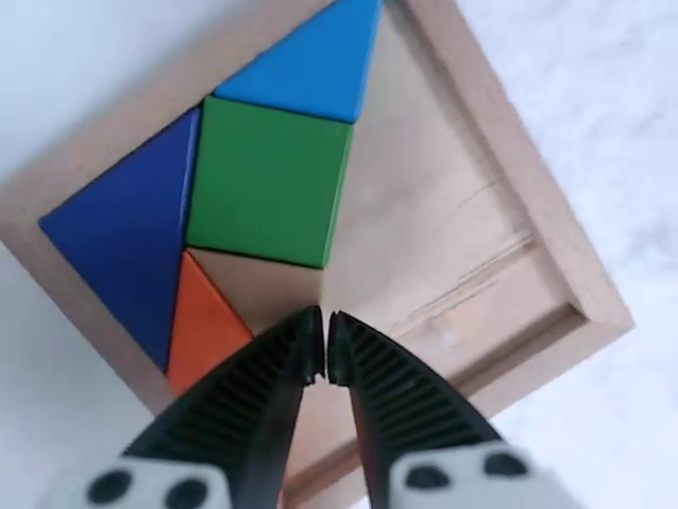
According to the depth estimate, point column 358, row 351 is 10.7 centimeters from the camera.
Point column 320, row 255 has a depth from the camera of 12.0 centimeters.
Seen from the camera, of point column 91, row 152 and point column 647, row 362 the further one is point column 647, row 362.
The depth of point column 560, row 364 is 13.3 centimeters.
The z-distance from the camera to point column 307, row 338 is 11.3 centimeters.
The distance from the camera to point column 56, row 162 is 11.5 centimeters.
